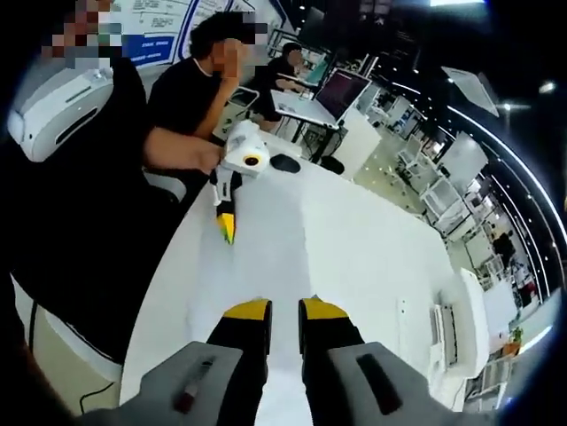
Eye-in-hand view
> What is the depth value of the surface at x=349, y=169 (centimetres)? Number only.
213.4
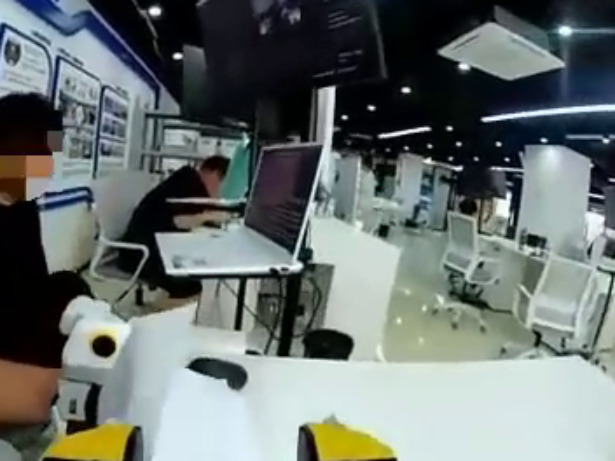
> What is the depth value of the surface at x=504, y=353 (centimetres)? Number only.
272.3
